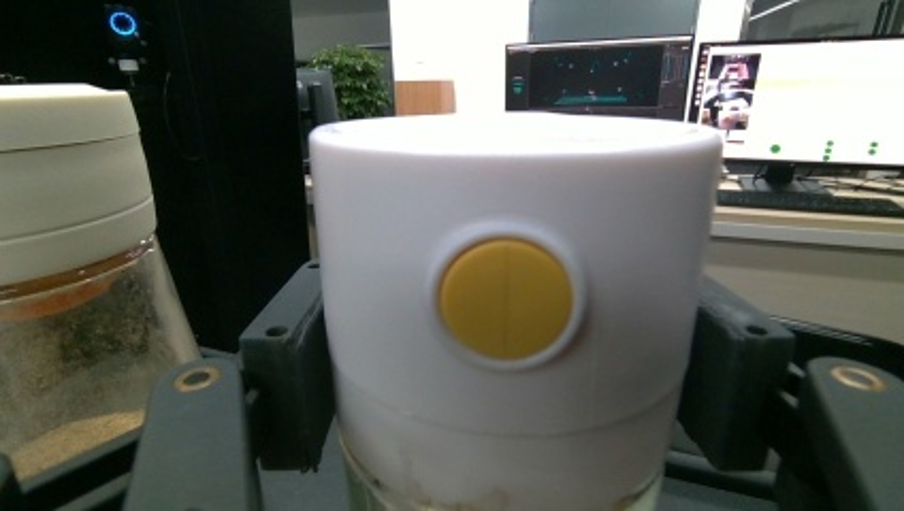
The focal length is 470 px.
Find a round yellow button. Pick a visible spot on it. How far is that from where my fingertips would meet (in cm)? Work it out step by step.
Where the fingertips would meet: at (488, 282), depth ≈ 11.2 cm
Round yellow button: at (506, 303), depth ≈ 5.8 cm
Forward = object depth - fingertip depth = 5.8 - 11.2 = -5.4 cm
Right of the fingertips ≈ -0.2 cm
Down from the fingertips ≈ -0.1 cm
Total distance = sqrt(forward^2 + right^2 + down^2) = sqrt((-5.4)^2 + (-0.2)^2 + (-0.1)^2) = 5.4 cm
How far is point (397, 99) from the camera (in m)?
3.784
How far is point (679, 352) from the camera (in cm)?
7.0
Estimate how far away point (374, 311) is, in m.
0.064
